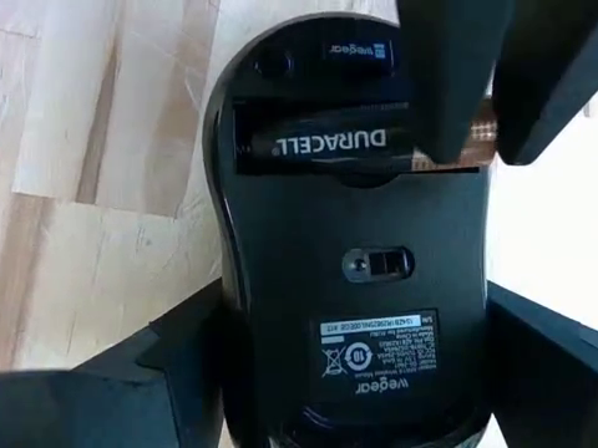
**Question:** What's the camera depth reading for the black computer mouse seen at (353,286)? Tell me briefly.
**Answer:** The depth is 3.0 inches.

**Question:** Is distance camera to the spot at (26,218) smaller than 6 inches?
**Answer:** Yes.

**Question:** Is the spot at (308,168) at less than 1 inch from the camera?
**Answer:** No.

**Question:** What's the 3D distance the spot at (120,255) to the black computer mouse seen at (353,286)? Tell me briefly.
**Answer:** About 2.7 inches, straight-line.

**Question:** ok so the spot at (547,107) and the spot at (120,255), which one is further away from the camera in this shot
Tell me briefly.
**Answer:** The spot at (120,255) is the more distant one.

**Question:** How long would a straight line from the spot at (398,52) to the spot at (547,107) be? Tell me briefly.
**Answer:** Roughly 1.3 inches.

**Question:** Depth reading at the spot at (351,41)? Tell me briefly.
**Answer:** I'd estimate 3.1 inches.

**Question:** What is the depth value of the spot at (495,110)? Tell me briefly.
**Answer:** The spot at (495,110) sits about 2.8 inches away.

